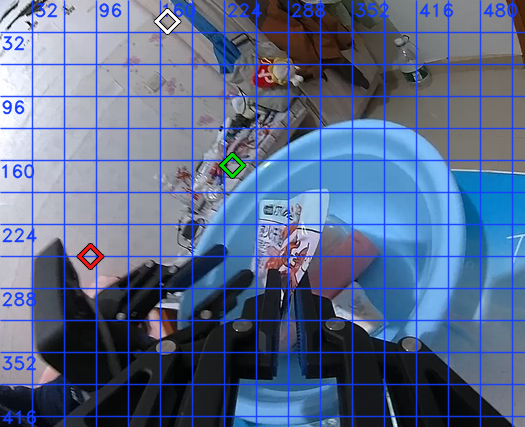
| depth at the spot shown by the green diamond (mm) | 1051 |
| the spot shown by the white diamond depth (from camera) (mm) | 946 |
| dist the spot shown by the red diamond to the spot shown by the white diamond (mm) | 1277 |
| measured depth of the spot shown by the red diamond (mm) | 1029 |
